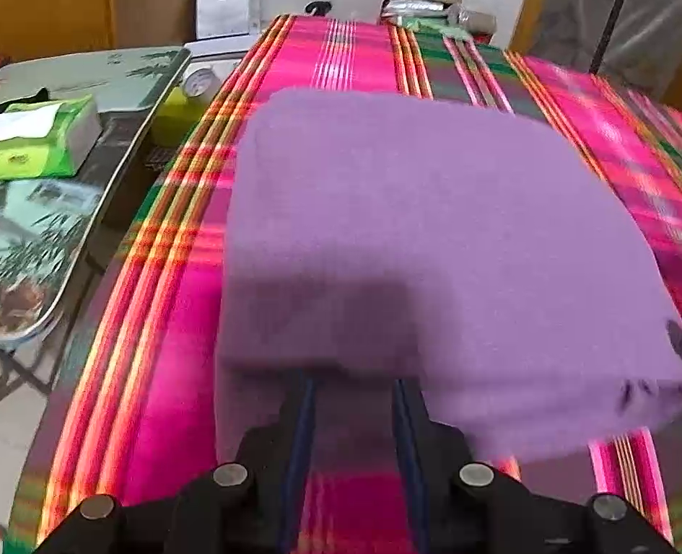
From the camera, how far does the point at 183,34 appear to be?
1055 mm

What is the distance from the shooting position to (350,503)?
0.440 ft

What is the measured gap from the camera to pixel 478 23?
3.060 ft

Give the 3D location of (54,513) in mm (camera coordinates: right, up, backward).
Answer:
(-98, -81, -113)

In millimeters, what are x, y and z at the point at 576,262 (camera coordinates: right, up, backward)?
(104, 6, -178)

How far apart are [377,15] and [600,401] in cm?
128.3

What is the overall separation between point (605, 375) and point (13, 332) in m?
0.389

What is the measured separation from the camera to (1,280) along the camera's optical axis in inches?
12.27

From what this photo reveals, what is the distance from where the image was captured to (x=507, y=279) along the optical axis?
167 millimetres

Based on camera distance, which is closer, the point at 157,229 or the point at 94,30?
the point at 157,229

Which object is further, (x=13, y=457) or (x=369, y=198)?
(x=13, y=457)

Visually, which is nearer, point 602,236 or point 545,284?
point 545,284

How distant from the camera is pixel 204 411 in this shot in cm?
14.9

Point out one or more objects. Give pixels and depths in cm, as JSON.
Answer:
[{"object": "purple cloth", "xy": [433, 237], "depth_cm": 17.2}, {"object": "low table", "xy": [22, 266], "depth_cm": 32.5}]

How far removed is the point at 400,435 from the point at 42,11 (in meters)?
1.012

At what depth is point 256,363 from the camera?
139 millimetres

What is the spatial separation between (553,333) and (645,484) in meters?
0.084

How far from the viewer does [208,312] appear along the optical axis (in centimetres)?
17.8
